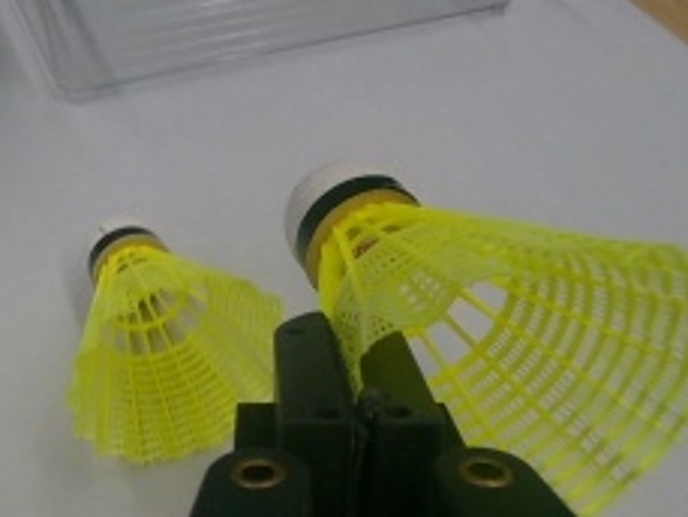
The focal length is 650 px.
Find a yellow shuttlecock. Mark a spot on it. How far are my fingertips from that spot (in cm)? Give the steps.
Where the fingertips would meet: at (329, 375), depth ≈ 11.2 cm
Yellow shuttlecock: at (175, 356), depth ≈ 21.1 cm
Forward = object depth - fingertip depth = 21.1 - 11.2 = 9.9 cm
Right of the fingertips ≈ -4.2 cm
Down from the fingertips ≈ 0.1 cm
Total distance = sqrt(forward^2 + right^2 + down^2) = sqrt(9.9^2 + (-4.2)^2 + 0.1^2) = 10.8 cm
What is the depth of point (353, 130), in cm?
29.0
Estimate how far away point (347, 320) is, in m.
0.103
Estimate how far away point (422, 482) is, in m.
0.077
